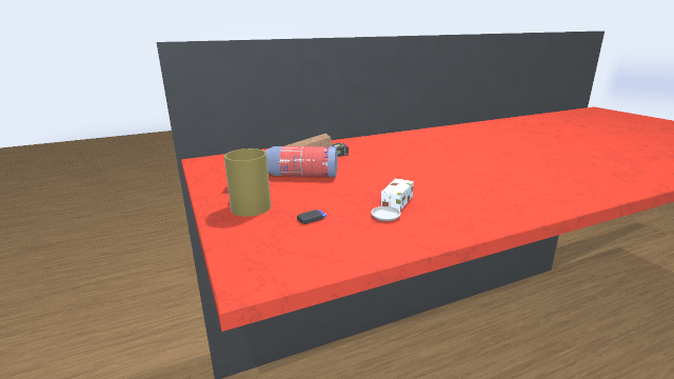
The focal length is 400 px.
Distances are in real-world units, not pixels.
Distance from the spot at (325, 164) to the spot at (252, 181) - 0.213 m
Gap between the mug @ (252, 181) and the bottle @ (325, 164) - 0.087 m
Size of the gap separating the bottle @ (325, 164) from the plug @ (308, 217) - 0.167 m
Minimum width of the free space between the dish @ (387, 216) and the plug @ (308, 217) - 0.080 m
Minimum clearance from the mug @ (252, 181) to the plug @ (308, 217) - 0.070 m
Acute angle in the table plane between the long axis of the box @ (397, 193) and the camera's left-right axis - 63°
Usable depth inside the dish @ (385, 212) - 0.006 m
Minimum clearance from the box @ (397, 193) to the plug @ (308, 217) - 0.110 m
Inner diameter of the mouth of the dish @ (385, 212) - 0.048 m
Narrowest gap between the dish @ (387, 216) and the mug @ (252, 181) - 0.191 m
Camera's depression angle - 22°
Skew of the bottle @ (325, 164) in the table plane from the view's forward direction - 84°
